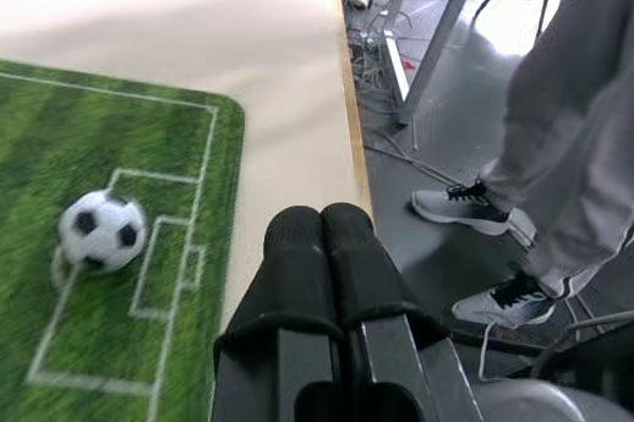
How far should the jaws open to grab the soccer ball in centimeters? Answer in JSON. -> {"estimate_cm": 2.5}
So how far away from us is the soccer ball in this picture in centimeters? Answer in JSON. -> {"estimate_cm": 13.6}
